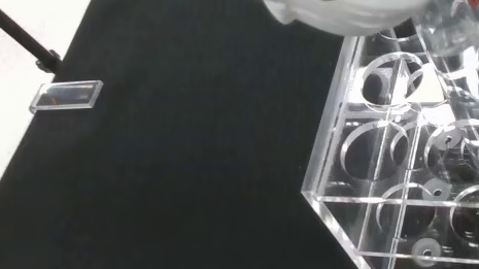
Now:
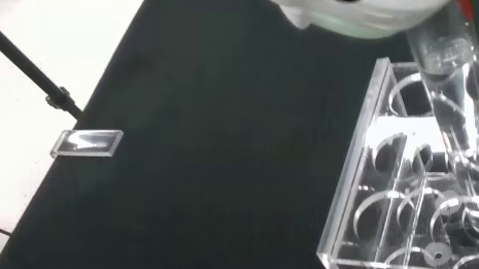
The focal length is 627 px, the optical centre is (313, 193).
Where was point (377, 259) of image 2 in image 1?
[371, 195]
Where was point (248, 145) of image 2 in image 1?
[233, 88]
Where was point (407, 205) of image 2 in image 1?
[401, 139]
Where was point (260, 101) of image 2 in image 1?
[243, 40]
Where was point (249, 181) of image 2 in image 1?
[236, 126]
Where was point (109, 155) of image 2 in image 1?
[89, 106]
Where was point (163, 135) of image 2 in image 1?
[143, 83]
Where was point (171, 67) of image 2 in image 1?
[149, 10]
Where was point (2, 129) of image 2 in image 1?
[0, 97]
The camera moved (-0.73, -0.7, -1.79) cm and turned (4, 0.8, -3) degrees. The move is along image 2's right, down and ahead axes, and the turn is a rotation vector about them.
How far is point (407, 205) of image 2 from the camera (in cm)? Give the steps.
Match in image 1: (401, 139)
Lens distortion: small
With the camera's turn undone = (401, 139) rotated by (-4, -0.8, 3) degrees = (393, 187)
Disparity in y = 187 - 205 = -18 px
Pixels from centre = 187 - 193 = -6 px
Depth = (focal length * move down - pixels from centre * move ahead) / disparity = (627 * (-0.7) - (-6) * (-1.79)) / (-18) = (-438.9 - 10.74) / (-18) = -449.64 / (-18) = 25.0 cm
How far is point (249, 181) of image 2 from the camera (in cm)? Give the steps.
Match in image 1: (236, 126)
Lens distortion: small
With the camera's turn undone = (236, 126) rotated by (-4, -0.8, 3) degrees = (230, 166)
Disparity in x = 230 - 249 = -19 px
Pixels from centre = 230 - 313 = -83 px
Depth = (focal length * move right - pixels from centre * move ahead) / disparity = (627 * (-0.73) - (-83) * (-1.79)) / (-19) = (-457.71 - 148.57) / (-19) = -606.28 / (-19) = 31.9 cm
